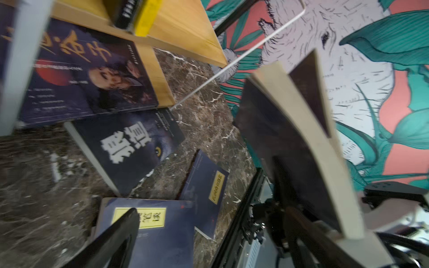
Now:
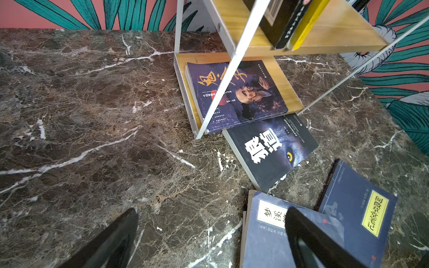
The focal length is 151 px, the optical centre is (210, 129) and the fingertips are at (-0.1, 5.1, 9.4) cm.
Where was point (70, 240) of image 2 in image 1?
out of view
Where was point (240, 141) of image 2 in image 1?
[94, 137]
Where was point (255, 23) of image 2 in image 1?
out of view
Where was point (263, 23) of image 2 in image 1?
out of view
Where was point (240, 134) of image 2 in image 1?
[95, 128]
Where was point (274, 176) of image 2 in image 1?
[139, 174]
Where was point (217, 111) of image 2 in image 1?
[48, 94]
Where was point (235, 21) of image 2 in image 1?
out of view
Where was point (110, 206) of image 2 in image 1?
out of view
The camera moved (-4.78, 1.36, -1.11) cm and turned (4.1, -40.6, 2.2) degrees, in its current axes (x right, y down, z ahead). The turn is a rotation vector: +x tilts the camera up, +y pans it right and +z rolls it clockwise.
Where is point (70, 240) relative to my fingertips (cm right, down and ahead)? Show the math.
In image 1: out of view, so can't triangulate
Depth ≈ 21.1 cm
Right of the camera ≈ -19.6 cm
Down from the camera ≈ 14.7 cm
Offset = (right, down, depth) − fingertips = (-19.6, 14.7, 21.1) − (-0.1, 5.1, 9.4) = (-19.5, 9.6, 11.7) cm
Between the fingers? no
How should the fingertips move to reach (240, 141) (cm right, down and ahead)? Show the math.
In image 1: (94, 137)
Lens distortion: small
Corrected for the turn = (94, 137) rotated by (-4.1, 40.6, -2.2) degrees = (218, 147)
Disparity in x = 218 − 240 = -22 px
Pixels from centre = 218 − 210 = 8 px
Depth = (focal length × move right − pixels from centre × move ahead) / disparity = (151 × (-4.78) − 8 × (-1.11)) / (-22) = (-721.78 − (-8.88)) / (-22) = -712.9 / (-22) = 32.4 cm
Right of the camera ≈ 6.5 cm
Down from the camera ≈ 2.4 cm
Offset = (right, down, depth) − fingertips = (6.5, 2.4, 32.4) − (-0.1, 5.1, 9.4) = (6.6, -2.7, 23.0) cm
Between the fingers? no
